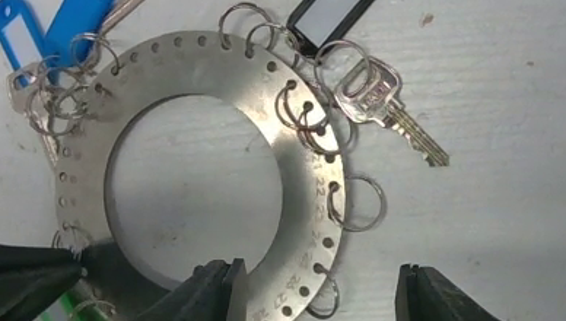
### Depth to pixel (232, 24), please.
27.4 centimeters

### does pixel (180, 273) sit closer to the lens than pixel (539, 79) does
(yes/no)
no

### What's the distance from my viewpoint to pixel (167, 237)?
28.6 centimeters

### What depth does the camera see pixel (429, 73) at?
24.6 centimeters

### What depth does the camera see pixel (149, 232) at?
28.9 centimeters

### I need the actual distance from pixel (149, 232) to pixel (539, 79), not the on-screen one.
17.7 centimeters

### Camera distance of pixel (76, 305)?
29.9 centimeters

